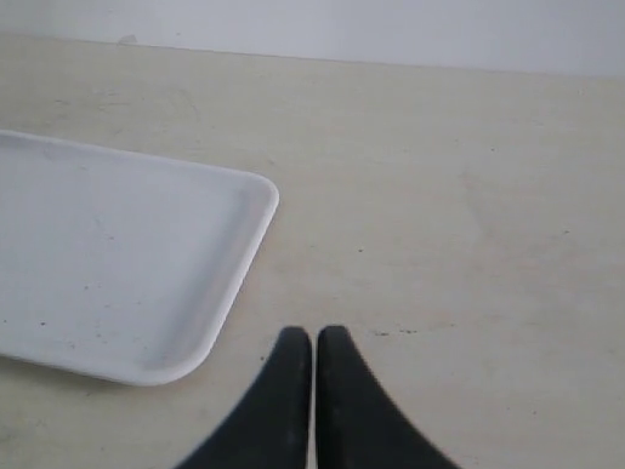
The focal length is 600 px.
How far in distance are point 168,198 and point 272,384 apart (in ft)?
1.188

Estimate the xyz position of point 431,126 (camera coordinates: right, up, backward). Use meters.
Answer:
(0.109, 0.099, -0.544)

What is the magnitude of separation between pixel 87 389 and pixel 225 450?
0.260 meters

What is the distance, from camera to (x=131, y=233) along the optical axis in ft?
1.328

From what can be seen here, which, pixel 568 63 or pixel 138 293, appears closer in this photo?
pixel 138 293

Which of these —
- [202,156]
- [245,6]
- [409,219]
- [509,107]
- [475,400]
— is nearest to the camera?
[475,400]

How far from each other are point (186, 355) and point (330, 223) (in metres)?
0.148

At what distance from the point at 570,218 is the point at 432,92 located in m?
0.217

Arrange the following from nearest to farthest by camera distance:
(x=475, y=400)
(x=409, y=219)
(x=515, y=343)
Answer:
(x=475, y=400), (x=515, y=343), (x=409, y=219)

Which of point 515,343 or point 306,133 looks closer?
point 515,343

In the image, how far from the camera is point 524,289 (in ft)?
1.245

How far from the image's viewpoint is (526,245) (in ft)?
1.355

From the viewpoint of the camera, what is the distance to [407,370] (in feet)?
1.071

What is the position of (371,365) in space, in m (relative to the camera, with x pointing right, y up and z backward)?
(0.032, -0.071, -0.328)

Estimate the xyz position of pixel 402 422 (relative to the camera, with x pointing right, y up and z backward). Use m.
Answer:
(0.012, -0.025, -0.082)

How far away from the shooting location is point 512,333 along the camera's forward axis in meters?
0.349

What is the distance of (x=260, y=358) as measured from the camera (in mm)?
328

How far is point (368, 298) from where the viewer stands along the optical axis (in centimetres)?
36.7

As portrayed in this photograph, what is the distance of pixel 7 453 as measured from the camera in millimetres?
281

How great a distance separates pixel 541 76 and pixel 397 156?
0.813 feet

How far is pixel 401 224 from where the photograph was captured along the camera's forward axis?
1.397 feet

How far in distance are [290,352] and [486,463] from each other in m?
0.220

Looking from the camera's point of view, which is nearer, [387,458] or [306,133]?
[387,458]
